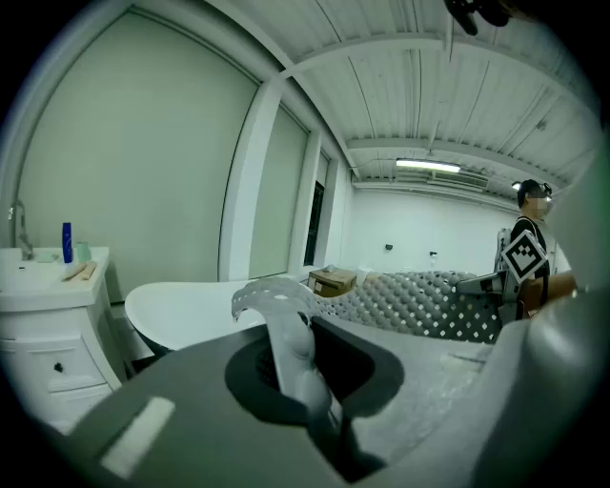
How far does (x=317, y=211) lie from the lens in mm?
2540

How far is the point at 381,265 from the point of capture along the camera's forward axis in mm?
3143

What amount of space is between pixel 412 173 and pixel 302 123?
2475 mm

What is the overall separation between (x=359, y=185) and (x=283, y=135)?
7.694ft

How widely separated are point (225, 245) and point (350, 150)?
7.950 ft

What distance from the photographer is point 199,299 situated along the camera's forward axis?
753 mm

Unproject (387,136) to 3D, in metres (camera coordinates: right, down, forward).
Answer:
(1.315, -1.711, 1.771)

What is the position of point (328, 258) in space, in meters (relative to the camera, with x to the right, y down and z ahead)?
(0.445, 0.262, 2.625)

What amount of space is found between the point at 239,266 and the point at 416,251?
11.416 ft

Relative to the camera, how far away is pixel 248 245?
1.171 m

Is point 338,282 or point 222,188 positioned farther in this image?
point 338,282

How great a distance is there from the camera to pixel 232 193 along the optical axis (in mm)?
1038

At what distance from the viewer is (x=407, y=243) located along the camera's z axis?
287.2cm

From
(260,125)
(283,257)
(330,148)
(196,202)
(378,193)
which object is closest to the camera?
(196,202)

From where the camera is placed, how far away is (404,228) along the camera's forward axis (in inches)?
114.21

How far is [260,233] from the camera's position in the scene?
4.721 feet

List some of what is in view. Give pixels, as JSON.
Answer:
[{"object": "grey perforated bath mat", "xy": [419, 303]}]

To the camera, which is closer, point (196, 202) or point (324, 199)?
point (196, 202)
